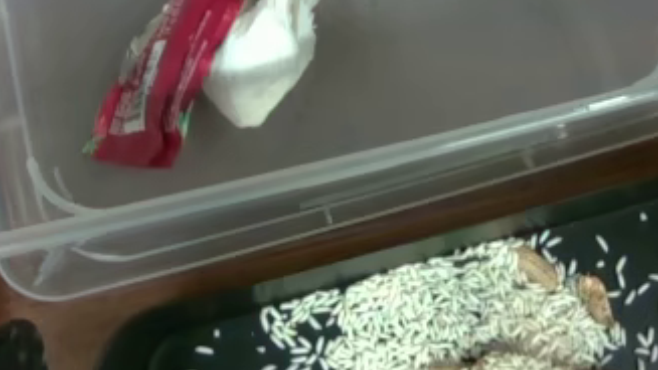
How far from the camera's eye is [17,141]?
0.796ft

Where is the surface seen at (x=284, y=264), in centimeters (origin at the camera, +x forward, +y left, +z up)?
(24.5, 1.6, -2.8)

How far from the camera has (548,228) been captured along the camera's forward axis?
0.26m

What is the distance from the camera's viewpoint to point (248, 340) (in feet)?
0.79

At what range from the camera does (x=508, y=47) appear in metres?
0.27

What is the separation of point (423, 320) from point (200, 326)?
0.08 meters

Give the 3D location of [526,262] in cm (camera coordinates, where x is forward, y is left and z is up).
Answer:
(25.1, -7.6, -2.9)

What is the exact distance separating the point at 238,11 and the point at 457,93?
0.10 metres

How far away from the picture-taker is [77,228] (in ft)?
0.48

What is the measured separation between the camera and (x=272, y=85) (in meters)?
0.22

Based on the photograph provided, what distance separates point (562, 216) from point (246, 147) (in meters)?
0.12

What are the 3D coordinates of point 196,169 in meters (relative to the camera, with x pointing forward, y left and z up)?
(0.249, 0.049, 0.006)

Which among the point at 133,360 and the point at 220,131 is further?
the point at 220,131

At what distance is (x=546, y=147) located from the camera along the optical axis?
259 millimetres

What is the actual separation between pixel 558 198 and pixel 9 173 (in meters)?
0.21

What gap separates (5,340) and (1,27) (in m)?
0.20

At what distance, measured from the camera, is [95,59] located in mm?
252

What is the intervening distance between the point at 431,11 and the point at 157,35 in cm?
11.5

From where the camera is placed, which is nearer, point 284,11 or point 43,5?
point 284,11

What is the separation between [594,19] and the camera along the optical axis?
27.3 centimetres

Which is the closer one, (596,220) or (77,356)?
(77,356)
